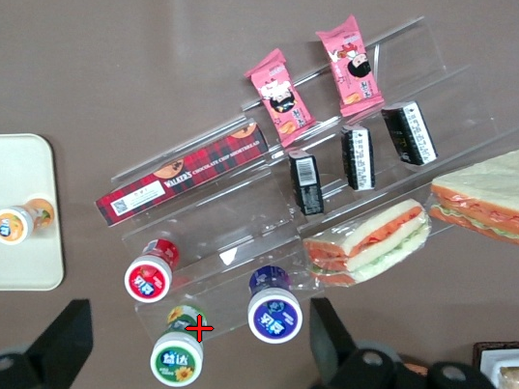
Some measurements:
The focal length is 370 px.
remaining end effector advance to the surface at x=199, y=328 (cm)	26.3
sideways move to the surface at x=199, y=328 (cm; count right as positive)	-2.5
